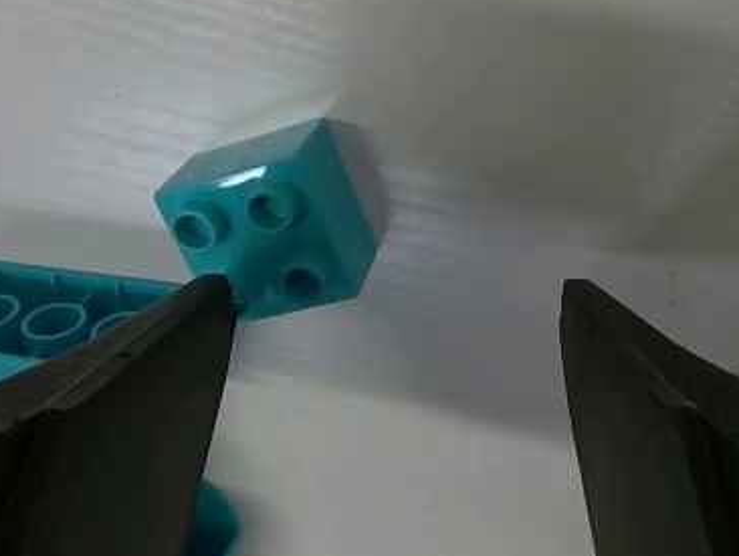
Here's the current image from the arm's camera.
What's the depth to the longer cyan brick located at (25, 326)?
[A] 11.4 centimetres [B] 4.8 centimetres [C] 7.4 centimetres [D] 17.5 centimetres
[D]
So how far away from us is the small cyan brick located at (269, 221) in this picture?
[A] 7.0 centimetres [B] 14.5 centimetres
[B]
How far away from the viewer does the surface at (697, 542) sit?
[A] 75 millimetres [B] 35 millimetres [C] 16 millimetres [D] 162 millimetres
[A]
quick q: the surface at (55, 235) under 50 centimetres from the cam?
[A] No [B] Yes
[B]
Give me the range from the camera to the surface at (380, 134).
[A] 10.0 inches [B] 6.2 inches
[B]
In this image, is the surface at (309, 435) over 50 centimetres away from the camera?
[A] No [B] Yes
[A]
